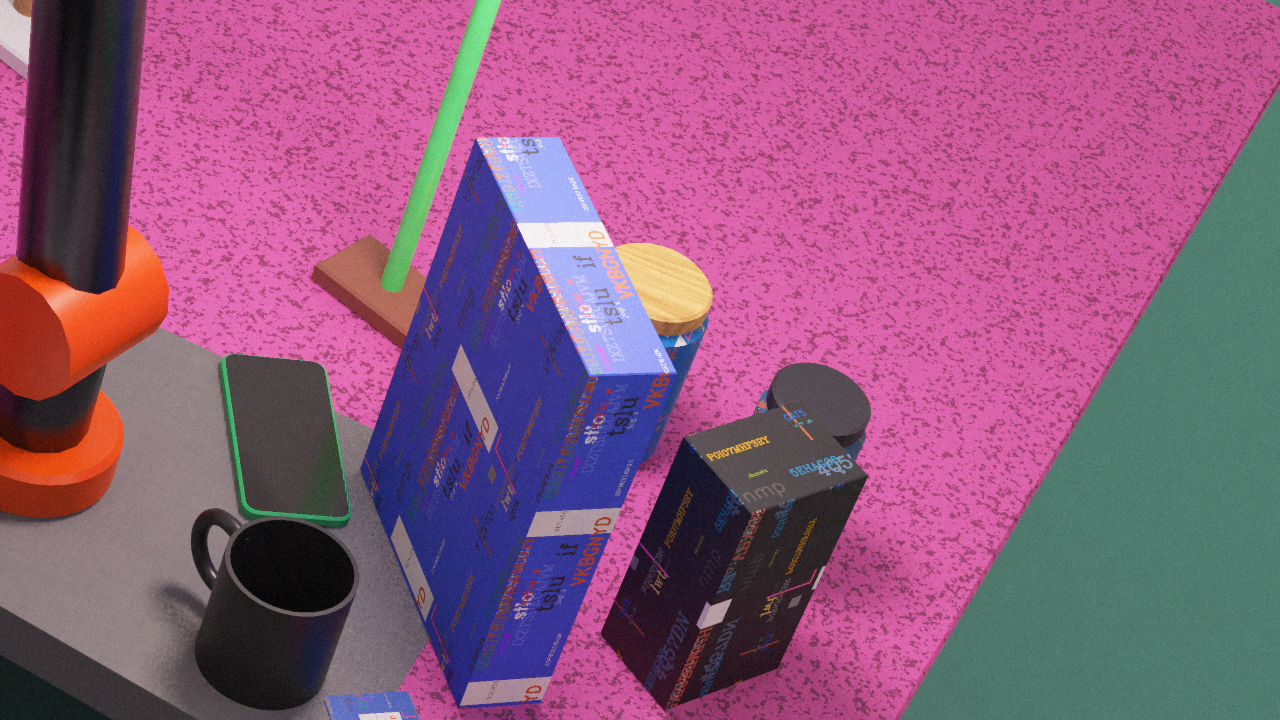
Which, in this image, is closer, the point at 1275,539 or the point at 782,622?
the point at 782,622

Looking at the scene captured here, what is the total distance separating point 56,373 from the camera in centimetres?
209.1

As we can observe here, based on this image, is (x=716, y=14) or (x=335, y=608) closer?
(x=335, y=608)

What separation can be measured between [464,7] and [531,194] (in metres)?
0.617

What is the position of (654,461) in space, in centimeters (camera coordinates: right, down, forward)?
(0.9, 6.5, 237.6)

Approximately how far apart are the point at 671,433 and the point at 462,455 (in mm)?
285

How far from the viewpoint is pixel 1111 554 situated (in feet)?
11.987

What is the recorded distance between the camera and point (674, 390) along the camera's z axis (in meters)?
2.324

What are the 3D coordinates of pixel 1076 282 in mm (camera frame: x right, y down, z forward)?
(314, -56, 2658)

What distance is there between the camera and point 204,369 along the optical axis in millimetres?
2312

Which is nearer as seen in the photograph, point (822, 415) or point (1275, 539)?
point (822, 415)

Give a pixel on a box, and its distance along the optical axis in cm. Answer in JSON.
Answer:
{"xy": [732, 553], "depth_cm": 212.6}

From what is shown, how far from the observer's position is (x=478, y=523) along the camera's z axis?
2.127 metres

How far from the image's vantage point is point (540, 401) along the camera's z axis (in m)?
2.047

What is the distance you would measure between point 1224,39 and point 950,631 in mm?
801

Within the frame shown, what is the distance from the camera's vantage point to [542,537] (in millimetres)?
2074

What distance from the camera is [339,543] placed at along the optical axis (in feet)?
6.949

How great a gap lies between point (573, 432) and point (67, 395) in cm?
31.8
